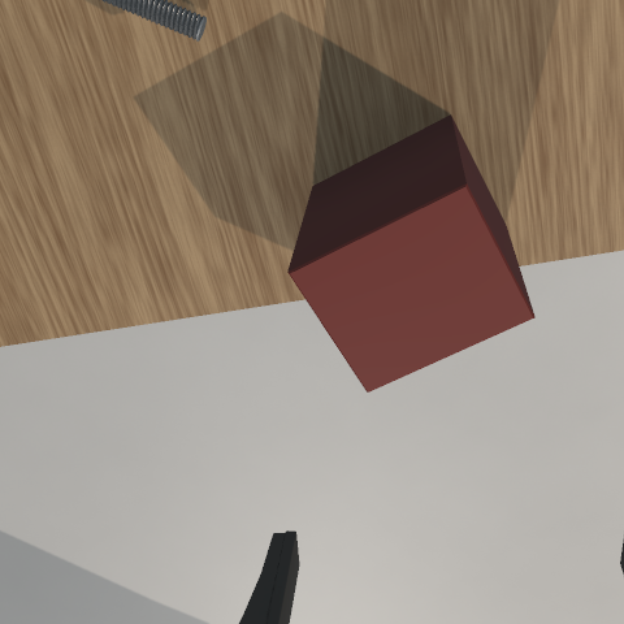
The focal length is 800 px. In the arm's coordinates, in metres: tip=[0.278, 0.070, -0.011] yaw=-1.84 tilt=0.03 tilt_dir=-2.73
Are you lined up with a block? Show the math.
Block: pixel (408, 258)
Where the gripper would land: (439, 314)
Gap right in the image ≈ -0.008 m
Gap up in the image ≈ 0.018 m
Image right, in the arm's axes = (cos(yaw), sin(yaw)) = (cos(-1.84), sin(-1.84)) = (-0.266, -0.964)
Image up, in the arm's axes = (-sin(yaw), cos(yaw)) = (0.964, -0.266)
Move = gap right · image right + gap up · image up = -0.008 · (-0.266, -0.964) + 0.018 · (0.964, -0.266) = (0.019, 0.003) m
New position = tip + move = (0.278, 0.070) + (0.019, 0.003) = (0.297, 0.073) m
Distance to move = √(0.019² + 0.003²) = 0.019 m
Lined up (within 0.02 m)? 0.019 < 0.02, so yes
